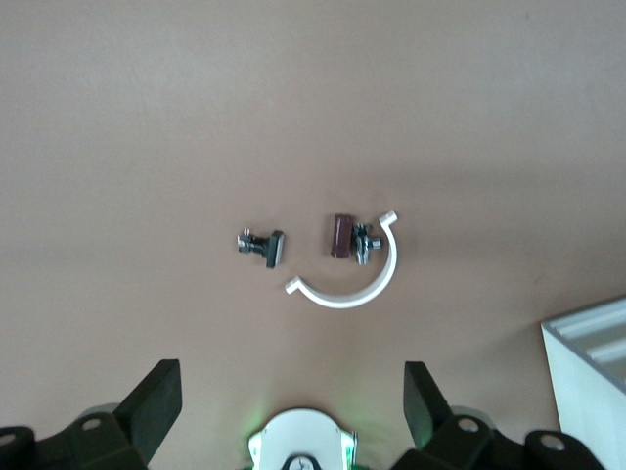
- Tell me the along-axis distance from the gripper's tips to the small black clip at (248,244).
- 15.3 in
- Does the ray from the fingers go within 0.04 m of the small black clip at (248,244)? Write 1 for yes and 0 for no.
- 0
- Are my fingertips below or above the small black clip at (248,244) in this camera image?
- below
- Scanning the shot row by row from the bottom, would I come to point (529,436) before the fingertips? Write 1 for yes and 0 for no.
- 1
